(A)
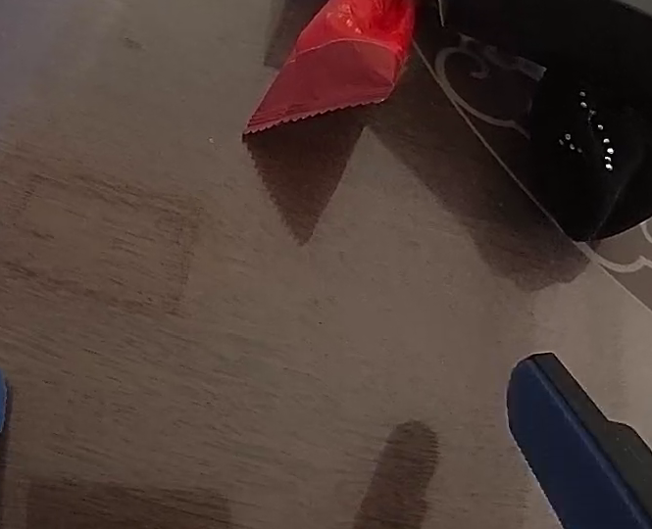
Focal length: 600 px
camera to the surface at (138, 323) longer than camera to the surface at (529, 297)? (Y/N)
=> N
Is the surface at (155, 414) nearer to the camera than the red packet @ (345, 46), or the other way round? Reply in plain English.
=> That would be the surface at (155, 414).
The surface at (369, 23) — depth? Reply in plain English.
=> It's roughly 15.2 centimetres from the lens.
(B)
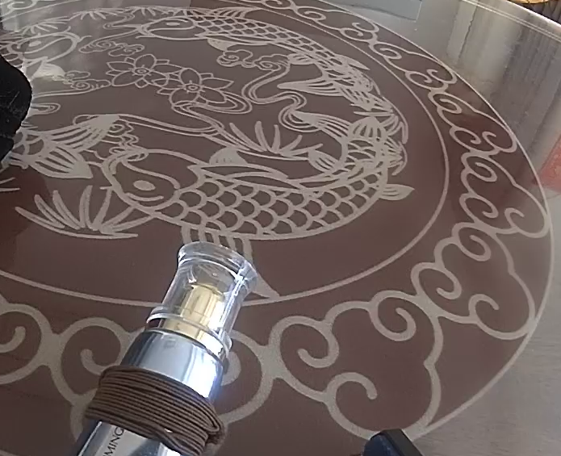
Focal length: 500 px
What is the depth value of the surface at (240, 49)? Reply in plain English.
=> Somewhere near 25.2 centimetres.
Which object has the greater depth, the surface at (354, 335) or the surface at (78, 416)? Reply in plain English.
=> the surface at (354, 335)
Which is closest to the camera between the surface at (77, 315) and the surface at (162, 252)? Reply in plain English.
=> That would be the surface at (77, 315).
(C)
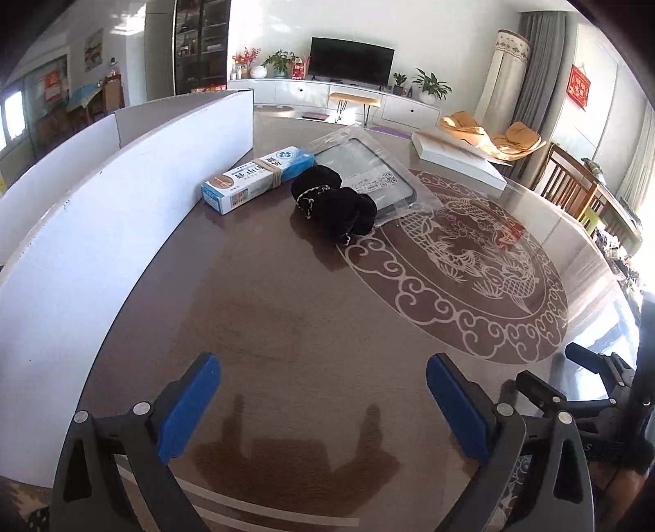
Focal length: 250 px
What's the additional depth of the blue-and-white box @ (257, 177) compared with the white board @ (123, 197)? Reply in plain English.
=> 11.5 centimetres behind.
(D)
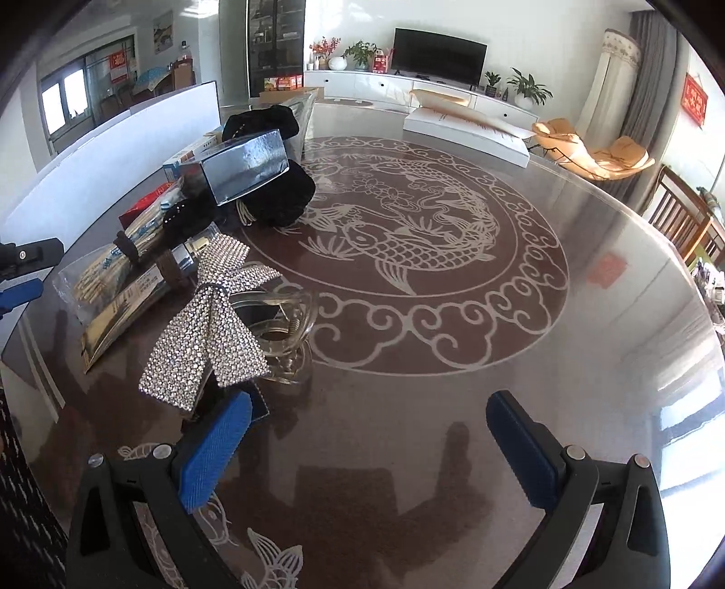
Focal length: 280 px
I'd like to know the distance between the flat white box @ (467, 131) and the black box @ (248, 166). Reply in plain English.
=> ~35.6 centimetres
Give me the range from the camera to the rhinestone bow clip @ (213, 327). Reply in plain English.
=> I'd estimate 8.5 centimetres.
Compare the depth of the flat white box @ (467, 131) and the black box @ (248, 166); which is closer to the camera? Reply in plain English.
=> That's the black box.
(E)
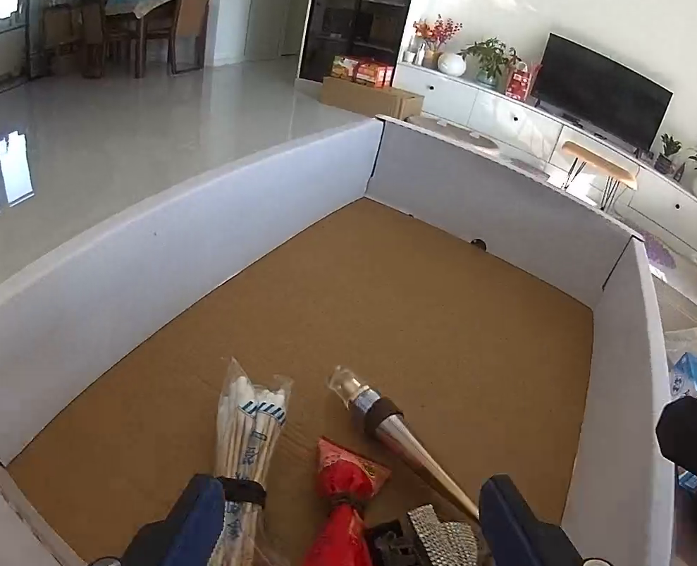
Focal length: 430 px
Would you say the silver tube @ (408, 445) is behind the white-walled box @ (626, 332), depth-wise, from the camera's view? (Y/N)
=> N
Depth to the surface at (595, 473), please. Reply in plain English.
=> About 20.8 centimetres.
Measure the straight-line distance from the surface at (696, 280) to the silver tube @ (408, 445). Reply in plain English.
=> Approximately 273.1 centimetres.
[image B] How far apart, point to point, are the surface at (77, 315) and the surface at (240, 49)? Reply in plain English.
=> Around 17.6 centimetres, point to point.
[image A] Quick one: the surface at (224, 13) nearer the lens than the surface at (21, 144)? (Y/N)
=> N
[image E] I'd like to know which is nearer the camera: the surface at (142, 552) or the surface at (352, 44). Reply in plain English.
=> I'd say the surface at (142, 552).
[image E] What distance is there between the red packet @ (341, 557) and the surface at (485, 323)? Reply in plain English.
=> Looks like 25.4 centimetres.
